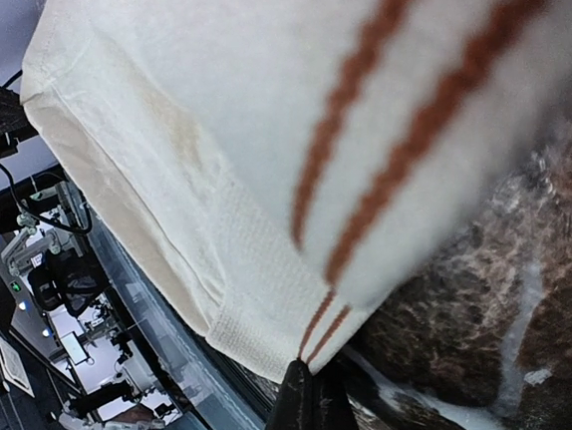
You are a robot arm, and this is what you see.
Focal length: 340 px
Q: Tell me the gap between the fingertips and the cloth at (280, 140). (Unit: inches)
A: That's about 3.0 inches.
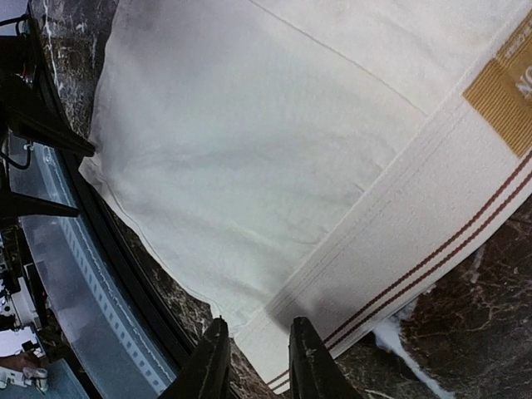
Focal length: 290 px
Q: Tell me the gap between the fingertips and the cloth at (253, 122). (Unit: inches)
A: That's about 3.2 inches.
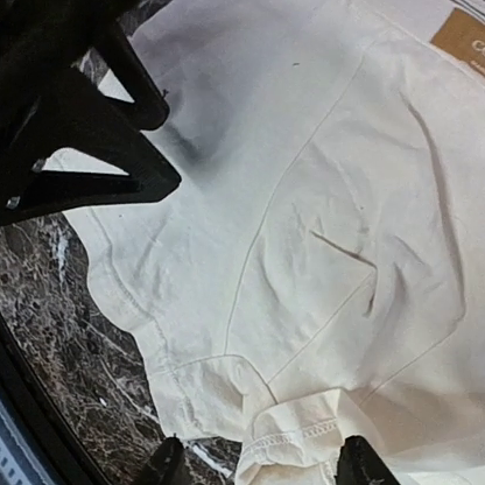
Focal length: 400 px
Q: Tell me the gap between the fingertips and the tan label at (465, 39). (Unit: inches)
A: That's about 6.8 inches.
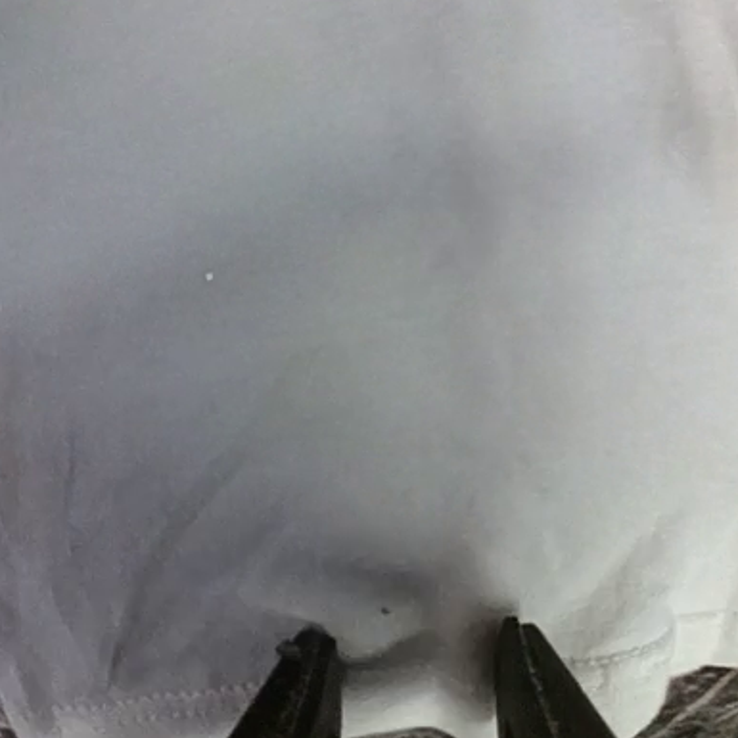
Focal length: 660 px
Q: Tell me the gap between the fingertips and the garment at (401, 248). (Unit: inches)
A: That's about 2.5 inches.
